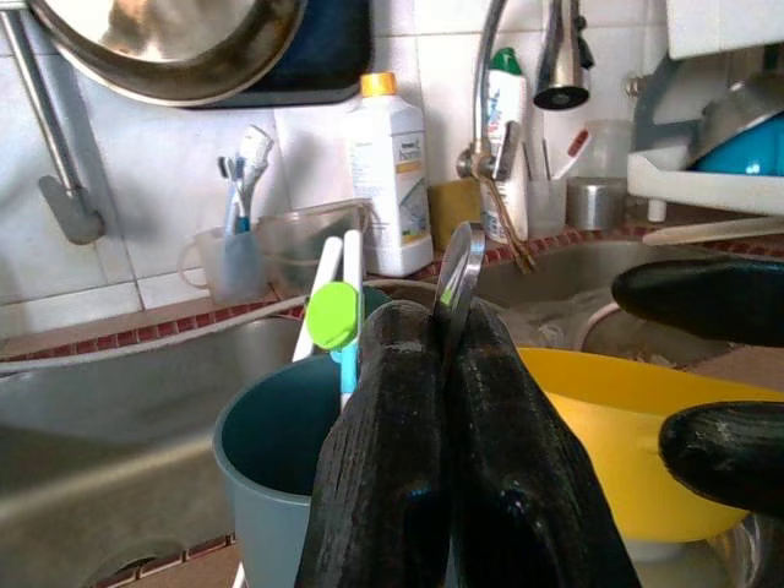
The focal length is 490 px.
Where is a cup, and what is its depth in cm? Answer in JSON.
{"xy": [233, 260], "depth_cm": 55.0}
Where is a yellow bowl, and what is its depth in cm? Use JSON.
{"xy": [619, 441], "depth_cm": 15.6}
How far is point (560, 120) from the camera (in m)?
0.739
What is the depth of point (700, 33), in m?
0.591
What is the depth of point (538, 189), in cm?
68.7
